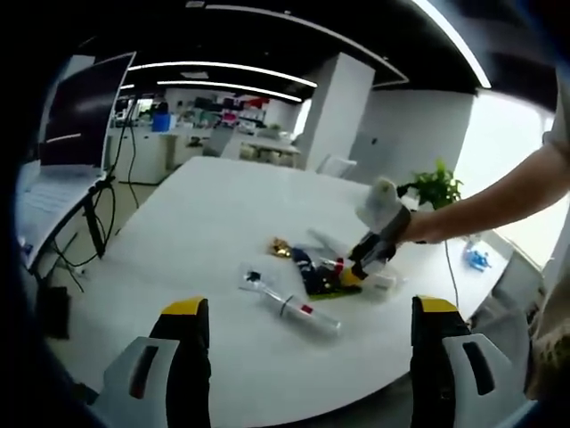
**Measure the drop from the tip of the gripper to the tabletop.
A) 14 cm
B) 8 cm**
A

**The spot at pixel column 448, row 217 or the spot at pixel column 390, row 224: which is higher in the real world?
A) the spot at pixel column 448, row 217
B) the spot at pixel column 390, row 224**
A

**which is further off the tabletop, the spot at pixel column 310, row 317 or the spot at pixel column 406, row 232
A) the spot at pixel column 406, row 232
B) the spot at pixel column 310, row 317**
A

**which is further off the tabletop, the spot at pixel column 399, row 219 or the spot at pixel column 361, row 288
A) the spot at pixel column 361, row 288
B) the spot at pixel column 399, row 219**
B

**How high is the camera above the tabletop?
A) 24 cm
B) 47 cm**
A

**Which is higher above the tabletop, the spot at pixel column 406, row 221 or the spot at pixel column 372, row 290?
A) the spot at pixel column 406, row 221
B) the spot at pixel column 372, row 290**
A

